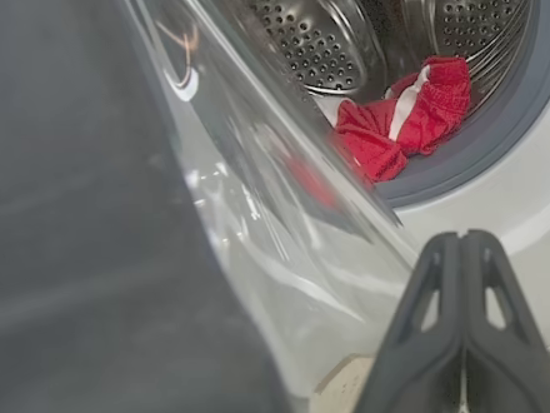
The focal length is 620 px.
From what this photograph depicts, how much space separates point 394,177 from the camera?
496 mm

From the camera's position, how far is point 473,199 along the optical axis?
485 millimetres

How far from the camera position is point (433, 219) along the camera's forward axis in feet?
1.620

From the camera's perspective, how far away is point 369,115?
0.540 m

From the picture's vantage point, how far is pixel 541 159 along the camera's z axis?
454mm

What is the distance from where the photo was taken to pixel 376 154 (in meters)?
0.500

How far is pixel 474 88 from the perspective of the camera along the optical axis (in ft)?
1.639
